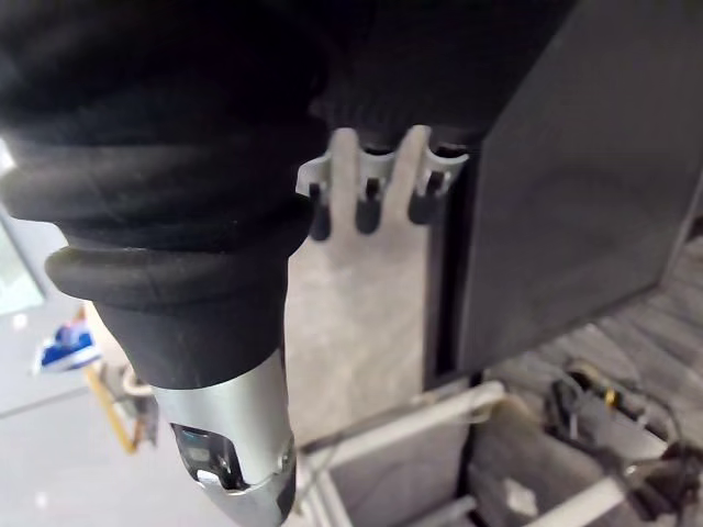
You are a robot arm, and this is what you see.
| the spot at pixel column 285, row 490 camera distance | 3.7 in. |
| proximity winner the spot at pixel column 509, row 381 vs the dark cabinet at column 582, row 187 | The dark cabinet at column 582, row 187. |
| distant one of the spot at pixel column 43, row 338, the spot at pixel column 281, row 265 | The spot at pixel column 43, row 338. |
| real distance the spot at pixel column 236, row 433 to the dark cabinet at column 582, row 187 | 14.5 in. |
